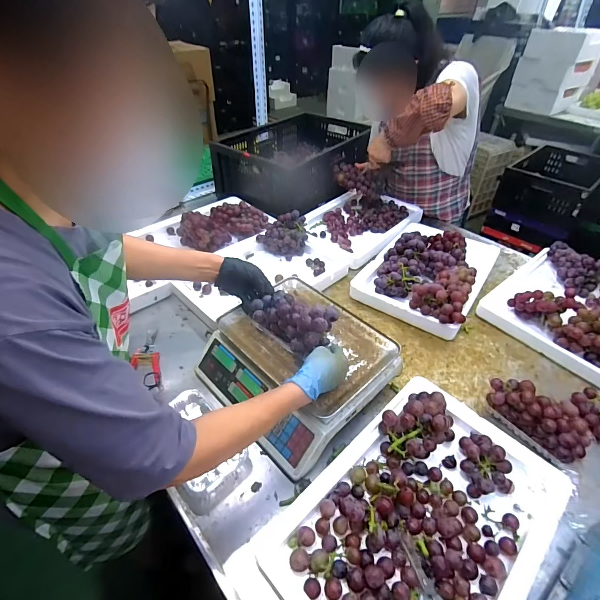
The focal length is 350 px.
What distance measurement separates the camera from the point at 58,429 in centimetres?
34.8

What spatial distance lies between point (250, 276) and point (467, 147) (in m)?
1.016

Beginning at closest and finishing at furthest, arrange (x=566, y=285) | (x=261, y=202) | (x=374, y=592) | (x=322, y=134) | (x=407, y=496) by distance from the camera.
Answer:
(x=374, y=592) → (x=407, y=496) → (x=566, y=285) → (x=261, y=202) → (x=322, y=134)

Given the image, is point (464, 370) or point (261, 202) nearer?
point (464, 370)

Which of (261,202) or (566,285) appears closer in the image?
(566,285)

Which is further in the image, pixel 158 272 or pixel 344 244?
pixel 344 244

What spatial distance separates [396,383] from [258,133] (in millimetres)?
1285

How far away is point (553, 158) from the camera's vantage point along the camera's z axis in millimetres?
2259

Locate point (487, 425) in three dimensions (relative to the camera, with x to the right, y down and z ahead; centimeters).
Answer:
(35.6, 23.8, 67.0)

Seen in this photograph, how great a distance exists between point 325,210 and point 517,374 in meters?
0.881

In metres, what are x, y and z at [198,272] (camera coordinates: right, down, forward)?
(-0.204, -0.055, 0.714)

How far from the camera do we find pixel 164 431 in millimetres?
395

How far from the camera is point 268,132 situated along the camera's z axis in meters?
1.628

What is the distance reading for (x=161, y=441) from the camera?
39.3 centimetres

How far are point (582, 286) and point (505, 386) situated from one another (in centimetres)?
52.7

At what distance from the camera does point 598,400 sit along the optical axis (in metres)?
0.742

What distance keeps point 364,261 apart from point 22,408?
0.944 m

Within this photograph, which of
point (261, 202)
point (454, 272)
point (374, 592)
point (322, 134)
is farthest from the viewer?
point (322, 134)

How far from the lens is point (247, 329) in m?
0.766

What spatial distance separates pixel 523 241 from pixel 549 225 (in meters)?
0.166

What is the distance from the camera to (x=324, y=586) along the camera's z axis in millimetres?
493

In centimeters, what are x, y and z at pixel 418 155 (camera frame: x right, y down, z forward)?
(43.2, -52.7, 128.9)

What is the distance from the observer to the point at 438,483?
604 mm
